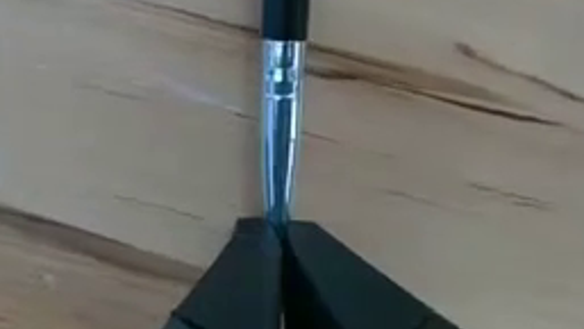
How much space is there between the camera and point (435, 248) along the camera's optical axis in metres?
0.114

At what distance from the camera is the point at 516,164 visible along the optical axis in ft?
0.362

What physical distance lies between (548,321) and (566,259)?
0.010m

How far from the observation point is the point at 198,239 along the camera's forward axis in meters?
0.112

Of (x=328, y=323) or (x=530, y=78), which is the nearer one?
(x=328, y=323)

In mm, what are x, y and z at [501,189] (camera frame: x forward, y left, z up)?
(111, -30, -3)

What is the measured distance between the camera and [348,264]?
89mm

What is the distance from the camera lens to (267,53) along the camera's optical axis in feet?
0.342

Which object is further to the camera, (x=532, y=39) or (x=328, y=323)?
(x=532, y=39)

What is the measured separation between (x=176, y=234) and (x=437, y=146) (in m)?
0.041

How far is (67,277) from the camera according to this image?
11.4 cm

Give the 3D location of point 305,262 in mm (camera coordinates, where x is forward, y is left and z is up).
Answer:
(89, -1, -11)

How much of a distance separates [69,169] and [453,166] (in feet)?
0.187

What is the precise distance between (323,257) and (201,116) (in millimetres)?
30

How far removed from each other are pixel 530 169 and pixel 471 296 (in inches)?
0.84

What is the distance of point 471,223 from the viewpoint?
113 mm

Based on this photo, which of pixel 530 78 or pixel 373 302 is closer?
pixel 373 302

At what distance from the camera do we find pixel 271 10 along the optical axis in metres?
0.102

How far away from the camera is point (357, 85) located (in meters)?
0.107

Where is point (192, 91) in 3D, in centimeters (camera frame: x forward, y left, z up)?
(10.6, 1.5, 1.1)
